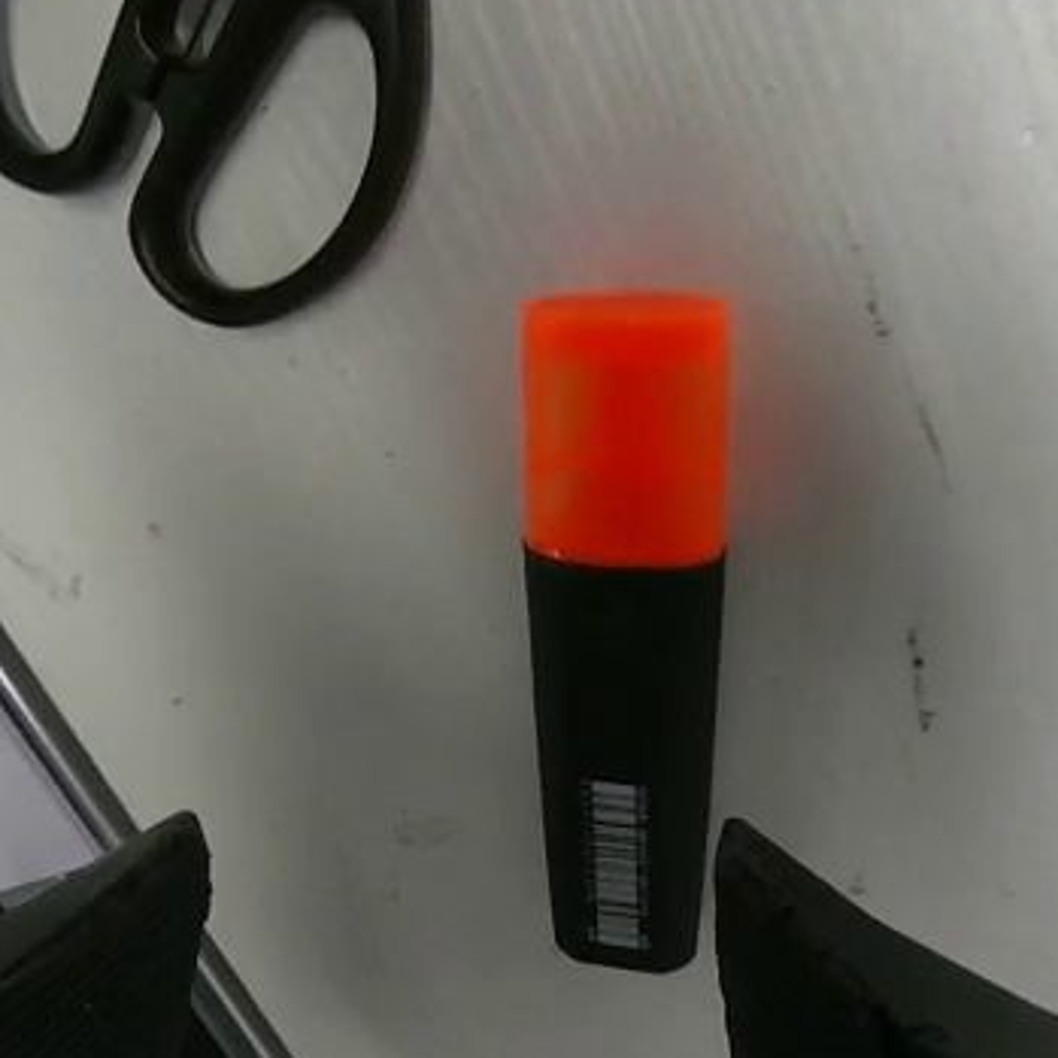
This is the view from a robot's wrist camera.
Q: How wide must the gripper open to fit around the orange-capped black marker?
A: 26 mm
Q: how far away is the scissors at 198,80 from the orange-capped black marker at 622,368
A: 67 mm
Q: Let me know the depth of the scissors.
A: 151 mm
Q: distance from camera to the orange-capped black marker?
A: 143 mm
